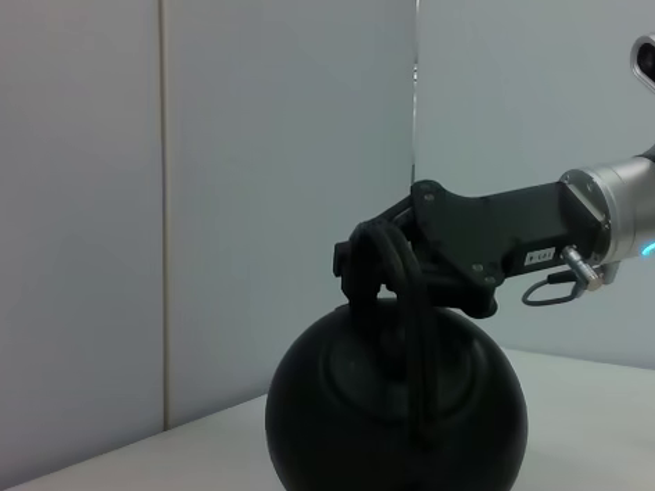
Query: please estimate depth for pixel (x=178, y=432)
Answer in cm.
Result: I'd estimate 67.2 cm.
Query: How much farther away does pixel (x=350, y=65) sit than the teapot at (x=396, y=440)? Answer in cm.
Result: The gap is 49.8 cm.
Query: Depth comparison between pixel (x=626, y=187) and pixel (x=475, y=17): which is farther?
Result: Pixel (x=475, y=17) is the more distant one.
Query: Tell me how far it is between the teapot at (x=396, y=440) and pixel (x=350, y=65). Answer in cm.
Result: It's about 56.6 cm.
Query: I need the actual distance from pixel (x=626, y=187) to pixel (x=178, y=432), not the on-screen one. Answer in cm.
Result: 40.0 cm
